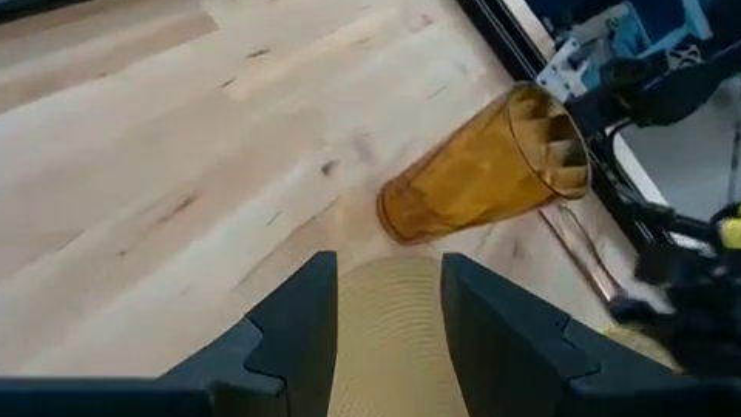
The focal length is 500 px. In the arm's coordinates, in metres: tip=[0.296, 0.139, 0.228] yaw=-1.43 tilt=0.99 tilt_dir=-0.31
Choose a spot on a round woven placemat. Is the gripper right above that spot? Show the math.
Round woven placemat: at (397, 416)
Spot straight below the gripper: (130, 391)
Offset right in the picture ~ 0.197 m
Offset up in the picture ~ -0.006 m
Picture right, in the arm's axes = (cos(yaw), sin(yaw)) = (cos(-1.43), sin(-1.43)) = (0.140, -0.990)
Picture up, in the arm's axes = (-sin(yaw), cos(yaw)) = (0.990, 0.140)
Move = offset right * picture right + offset up * picture up = 0.197 * (0.140, -0.990) + (-0.006) * (0.990, 0.140) = (0.022, -0.196) m
Target = tip + move = (0.296, 0.139) + (0.022, -0.196) = (0.318, -0.057) m
Distance to move = sqrt(0.022**2 + (-0.196)**2) = 0.197 m
Lined up (within 0.02 m)? 0.197 >= 0.02, so no
